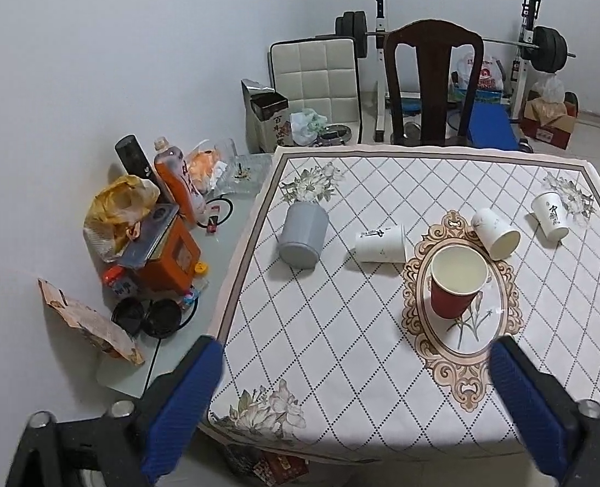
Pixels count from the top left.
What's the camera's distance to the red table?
I can't spot any red table.
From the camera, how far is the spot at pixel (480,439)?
0.373 m
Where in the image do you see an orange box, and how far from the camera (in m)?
(170,253), 0.608 m
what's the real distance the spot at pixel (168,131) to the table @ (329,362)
0.711 m
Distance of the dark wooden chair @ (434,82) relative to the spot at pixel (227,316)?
1.205 m
